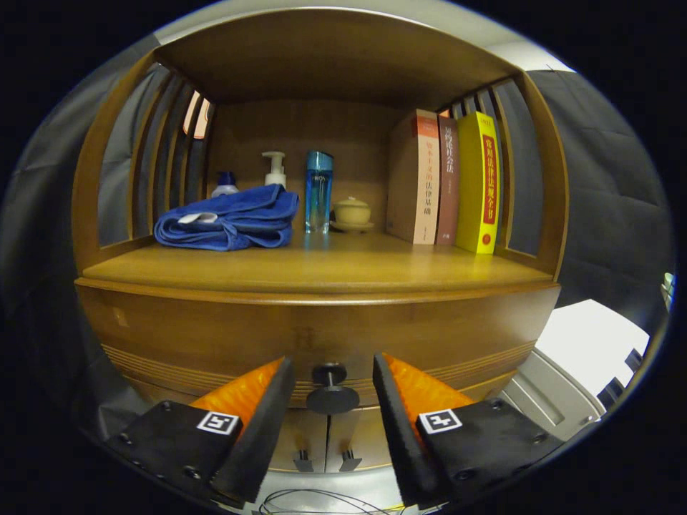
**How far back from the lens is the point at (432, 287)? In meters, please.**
0.180m

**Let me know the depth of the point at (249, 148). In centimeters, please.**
45.2cm

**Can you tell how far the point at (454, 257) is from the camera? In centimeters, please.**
28.3cm

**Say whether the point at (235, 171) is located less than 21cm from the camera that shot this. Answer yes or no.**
no

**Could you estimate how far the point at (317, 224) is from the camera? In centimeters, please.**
46.5cm

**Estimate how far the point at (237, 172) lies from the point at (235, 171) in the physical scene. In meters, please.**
0.007m

